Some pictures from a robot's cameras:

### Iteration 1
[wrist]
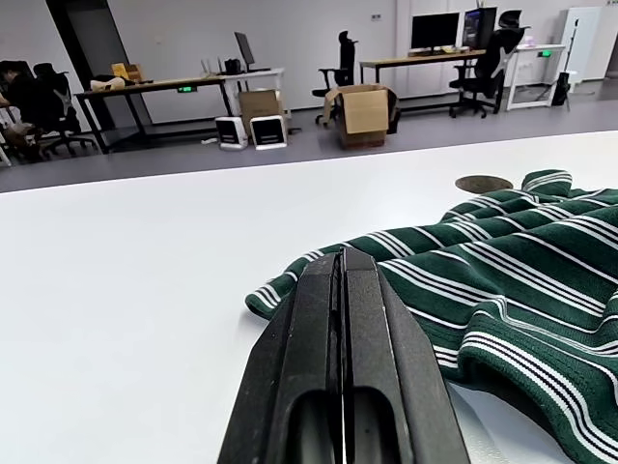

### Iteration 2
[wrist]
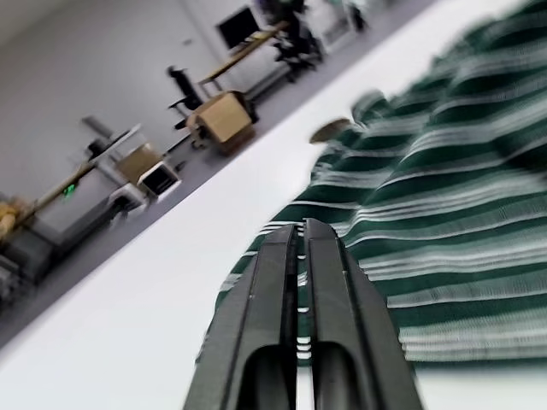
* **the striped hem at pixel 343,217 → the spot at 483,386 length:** 0.129 m.
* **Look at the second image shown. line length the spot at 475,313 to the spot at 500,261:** 0.032 m.
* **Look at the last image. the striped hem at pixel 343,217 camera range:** 0.210 m.
